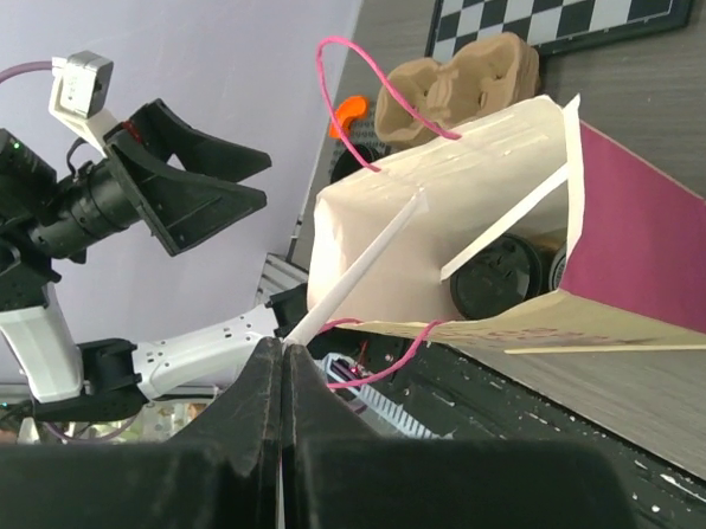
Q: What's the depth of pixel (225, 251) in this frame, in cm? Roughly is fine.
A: The camera is 95 cm from pixel (225, 251).
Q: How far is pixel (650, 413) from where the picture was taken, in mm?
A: Roughly 478 mm.
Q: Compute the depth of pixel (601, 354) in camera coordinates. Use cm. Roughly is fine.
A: That's 52 cm.
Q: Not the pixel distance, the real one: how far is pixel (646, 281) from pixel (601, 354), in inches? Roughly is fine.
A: ~8 in
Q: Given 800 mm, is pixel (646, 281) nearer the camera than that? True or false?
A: True.
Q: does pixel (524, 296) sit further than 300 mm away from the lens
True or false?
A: True.
